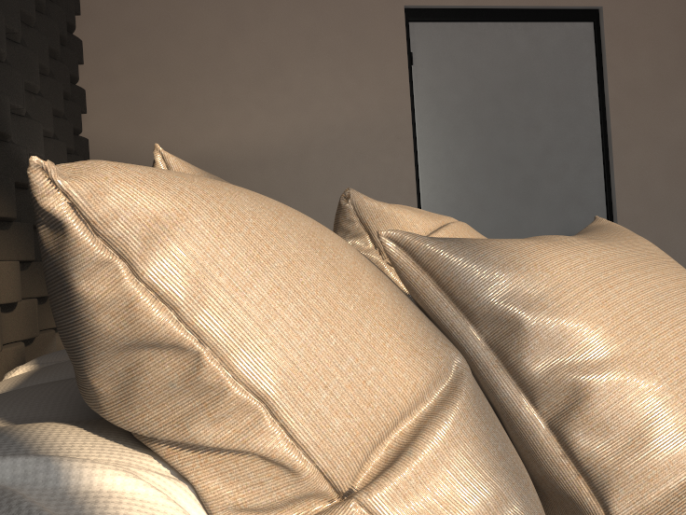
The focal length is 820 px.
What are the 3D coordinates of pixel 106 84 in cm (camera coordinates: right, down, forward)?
(-100, -74, 359)

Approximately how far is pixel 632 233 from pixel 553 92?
10.0 ft

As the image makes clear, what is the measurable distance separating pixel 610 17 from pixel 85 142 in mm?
2497

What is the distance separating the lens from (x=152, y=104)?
3611 millimetres

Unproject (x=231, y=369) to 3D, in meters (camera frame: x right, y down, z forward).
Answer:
(-0.09, 0.09, 0.66)

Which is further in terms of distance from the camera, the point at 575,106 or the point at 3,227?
the point at 575,106

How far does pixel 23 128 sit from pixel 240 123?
1.42 meters

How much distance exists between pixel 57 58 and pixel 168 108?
2.47ft

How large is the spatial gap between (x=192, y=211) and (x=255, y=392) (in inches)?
5.9

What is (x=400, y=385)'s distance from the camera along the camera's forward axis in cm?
72

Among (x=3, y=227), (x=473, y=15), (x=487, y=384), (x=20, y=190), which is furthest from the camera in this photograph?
(x=473, y=15)

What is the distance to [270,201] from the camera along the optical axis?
751 mm

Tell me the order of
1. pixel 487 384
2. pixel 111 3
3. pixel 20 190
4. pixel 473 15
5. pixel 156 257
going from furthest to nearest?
pixel 473 15 > pixel 111 3 > pixel 20 190 > pixel 487 384 > pixel 156 257

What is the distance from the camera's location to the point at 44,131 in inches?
102

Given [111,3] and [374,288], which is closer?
[374,288]

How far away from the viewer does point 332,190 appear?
3.71 metres

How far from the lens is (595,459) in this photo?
0.74 metres

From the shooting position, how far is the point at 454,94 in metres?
3.85

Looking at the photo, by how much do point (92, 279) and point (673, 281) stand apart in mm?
601

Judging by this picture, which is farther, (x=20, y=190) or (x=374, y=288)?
(x=20, y=190)

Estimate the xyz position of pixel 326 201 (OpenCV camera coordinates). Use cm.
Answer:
(-7, -25, 371)

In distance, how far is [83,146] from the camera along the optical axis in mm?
3347

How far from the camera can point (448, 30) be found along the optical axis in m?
3.85
